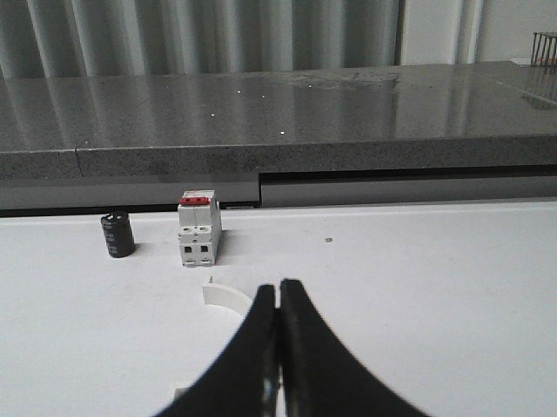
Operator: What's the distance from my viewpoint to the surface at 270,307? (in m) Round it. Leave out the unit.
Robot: 0.10
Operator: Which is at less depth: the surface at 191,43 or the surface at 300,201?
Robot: surface at 300,201
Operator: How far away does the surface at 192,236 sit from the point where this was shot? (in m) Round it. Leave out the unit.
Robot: 0.46
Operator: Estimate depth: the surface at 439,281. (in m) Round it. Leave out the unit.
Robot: 0.43
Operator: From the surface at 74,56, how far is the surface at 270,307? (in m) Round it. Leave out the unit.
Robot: 1.38
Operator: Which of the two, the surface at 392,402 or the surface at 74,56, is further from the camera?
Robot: surface at 74,56
